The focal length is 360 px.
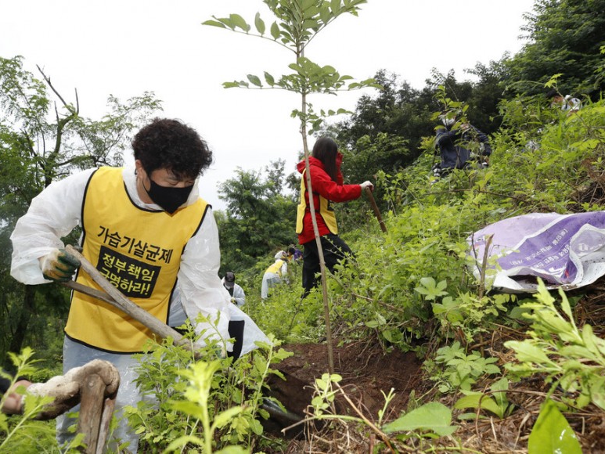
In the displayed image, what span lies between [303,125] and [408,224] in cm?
115

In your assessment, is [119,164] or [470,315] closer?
[470,315]

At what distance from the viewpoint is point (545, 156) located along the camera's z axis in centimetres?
310

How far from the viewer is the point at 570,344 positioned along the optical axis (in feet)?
3.12

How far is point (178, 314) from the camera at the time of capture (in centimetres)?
245

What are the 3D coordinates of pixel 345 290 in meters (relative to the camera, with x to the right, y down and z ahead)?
(0.30, 0.44, 2.51)

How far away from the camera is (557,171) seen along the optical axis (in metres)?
2.92

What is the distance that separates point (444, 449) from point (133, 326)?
2.00 m

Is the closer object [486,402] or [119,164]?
[486,402]

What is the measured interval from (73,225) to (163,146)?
90cm

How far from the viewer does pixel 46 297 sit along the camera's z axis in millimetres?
10415

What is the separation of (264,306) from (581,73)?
1400 cm

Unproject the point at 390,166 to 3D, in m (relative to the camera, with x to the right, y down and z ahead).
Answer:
(4.11, -2.85, 16.99)

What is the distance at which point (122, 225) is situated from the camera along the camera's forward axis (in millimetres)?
2188

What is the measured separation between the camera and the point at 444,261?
1.77 metres

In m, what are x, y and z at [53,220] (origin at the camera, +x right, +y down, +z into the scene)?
(-1.53, -0.04, 2.18)

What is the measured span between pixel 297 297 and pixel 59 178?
9962mm

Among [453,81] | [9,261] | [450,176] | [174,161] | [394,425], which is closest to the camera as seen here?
[394,425]

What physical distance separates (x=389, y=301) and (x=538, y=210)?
4.10 ft

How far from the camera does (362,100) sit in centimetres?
2121

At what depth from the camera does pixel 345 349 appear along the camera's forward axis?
2.47 meters

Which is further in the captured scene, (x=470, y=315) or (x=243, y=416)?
(x=470, y=315)

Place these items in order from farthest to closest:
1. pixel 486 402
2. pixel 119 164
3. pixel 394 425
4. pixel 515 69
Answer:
pixel 515 69, pixel 119 164, pixel 486 402, pixel 394 425
